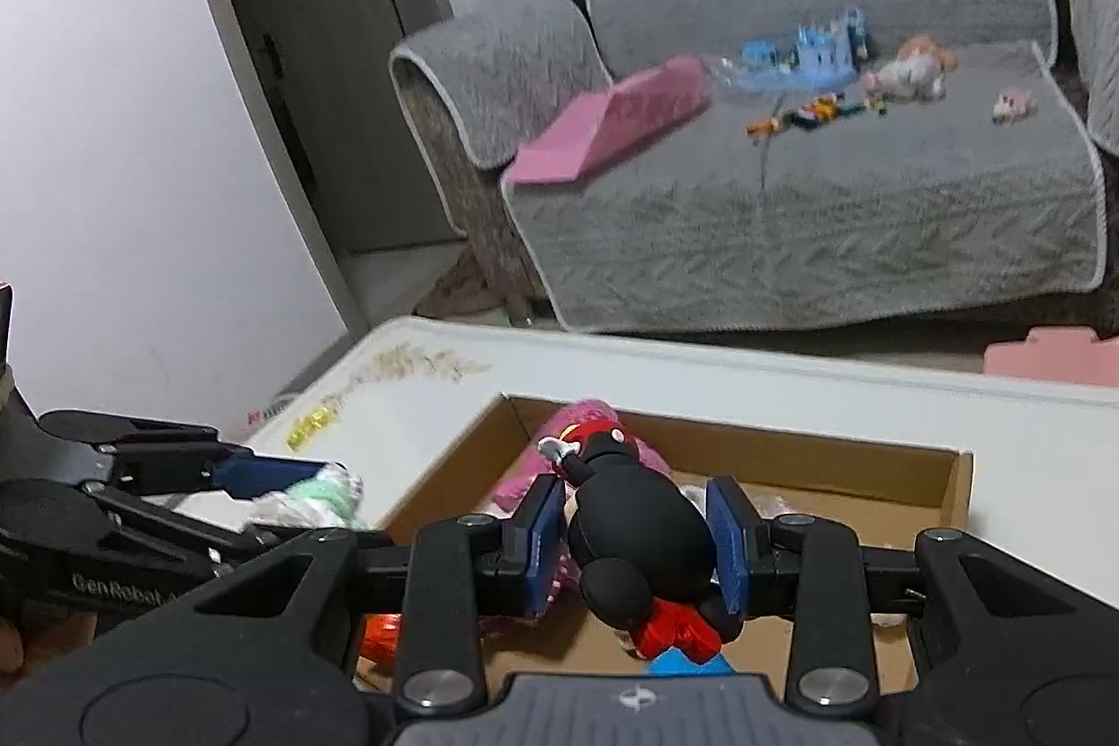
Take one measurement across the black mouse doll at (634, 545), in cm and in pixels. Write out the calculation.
Real span ~ 2.5 cm
Endpoints: (578, 566), (704, 520)
Span in pixels = sqrt((704 - 578)**2 + (566 - 520)**2) = 134 px
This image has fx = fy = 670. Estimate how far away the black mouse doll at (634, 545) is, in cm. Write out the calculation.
Depth = focal length * real span / span in pixels = 670 * 2.5 / 134 = 12.5 cm
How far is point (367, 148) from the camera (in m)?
2.265
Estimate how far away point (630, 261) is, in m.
1.313
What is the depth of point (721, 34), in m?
1.488
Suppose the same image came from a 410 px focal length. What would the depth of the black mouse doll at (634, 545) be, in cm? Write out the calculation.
Depth = focal length * real span / span in pixels = 410 * 2.5 / 134 = 7.6 cm
